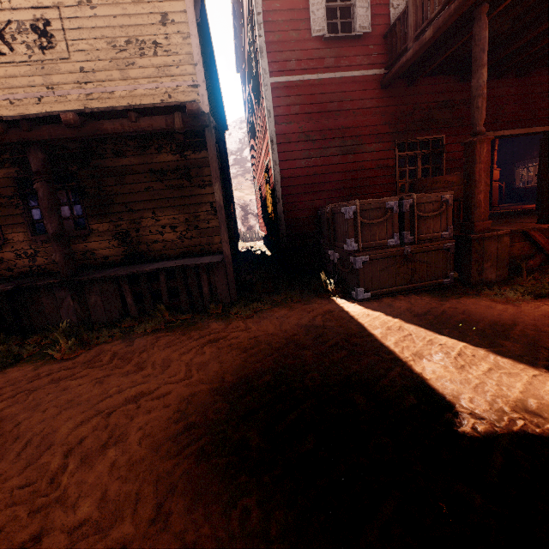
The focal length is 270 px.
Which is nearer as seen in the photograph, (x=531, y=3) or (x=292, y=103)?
(x=531, y=3)

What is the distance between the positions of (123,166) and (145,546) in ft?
23.8

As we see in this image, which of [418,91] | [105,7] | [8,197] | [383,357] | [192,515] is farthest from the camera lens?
[418,91]

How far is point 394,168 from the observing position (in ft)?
24.5

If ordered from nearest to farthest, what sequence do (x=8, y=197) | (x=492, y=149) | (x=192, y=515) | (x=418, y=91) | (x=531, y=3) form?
(x=192, y=515), (x=531, y=3), (x=8, y=197), (x=418, y=91), (x=492, y=149)

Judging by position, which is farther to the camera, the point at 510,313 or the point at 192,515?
the point at 510,313

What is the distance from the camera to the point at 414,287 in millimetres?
5238

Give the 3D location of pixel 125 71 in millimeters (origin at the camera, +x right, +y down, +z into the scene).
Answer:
(-3437, -4686, 6340)

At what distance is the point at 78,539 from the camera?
5.22 feet

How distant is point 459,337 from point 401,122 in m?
6.27

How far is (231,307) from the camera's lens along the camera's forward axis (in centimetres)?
550

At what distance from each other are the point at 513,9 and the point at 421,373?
675 cm

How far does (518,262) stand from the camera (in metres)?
4.94

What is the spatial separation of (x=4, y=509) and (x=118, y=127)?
5062 mm

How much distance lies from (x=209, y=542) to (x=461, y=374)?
2.51 m

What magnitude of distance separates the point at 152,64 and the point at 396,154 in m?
6.41

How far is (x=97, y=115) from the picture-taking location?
15.7 ft

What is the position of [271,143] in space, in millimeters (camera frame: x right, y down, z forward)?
(-77, -3342, 7012)

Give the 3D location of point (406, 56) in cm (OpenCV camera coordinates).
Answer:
(283, -469, 589)

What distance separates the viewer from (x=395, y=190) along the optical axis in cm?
757

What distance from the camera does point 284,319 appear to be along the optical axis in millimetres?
4602

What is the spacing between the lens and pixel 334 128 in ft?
23.3

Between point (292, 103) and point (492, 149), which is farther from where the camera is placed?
point (492, 149)
